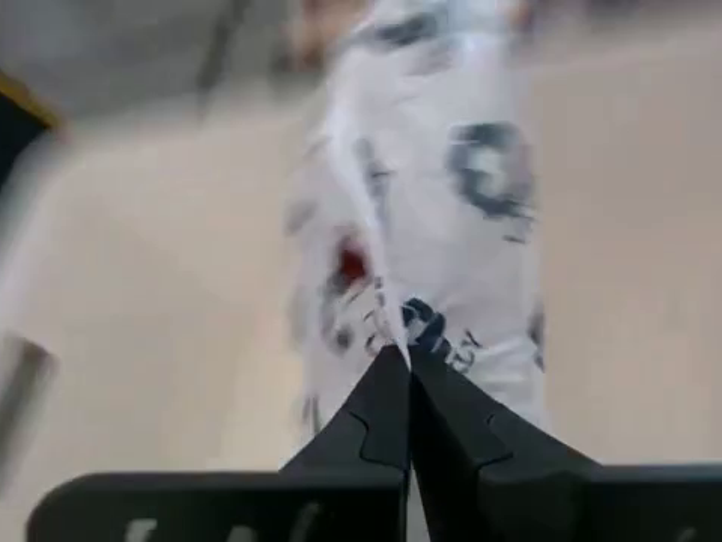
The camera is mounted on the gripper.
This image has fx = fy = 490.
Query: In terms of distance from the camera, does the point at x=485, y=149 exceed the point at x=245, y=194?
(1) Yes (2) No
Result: (2)
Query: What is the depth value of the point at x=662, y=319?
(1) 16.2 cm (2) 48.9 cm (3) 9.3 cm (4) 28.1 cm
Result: (4)
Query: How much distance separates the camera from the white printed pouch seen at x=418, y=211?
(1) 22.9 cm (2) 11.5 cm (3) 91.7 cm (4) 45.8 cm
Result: (2)
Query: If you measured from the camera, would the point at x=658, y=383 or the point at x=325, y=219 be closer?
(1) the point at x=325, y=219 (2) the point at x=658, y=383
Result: (1)
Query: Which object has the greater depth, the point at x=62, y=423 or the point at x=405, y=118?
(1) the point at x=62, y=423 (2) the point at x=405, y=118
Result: (1)
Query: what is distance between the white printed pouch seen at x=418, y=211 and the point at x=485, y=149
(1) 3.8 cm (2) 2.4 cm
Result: (2)
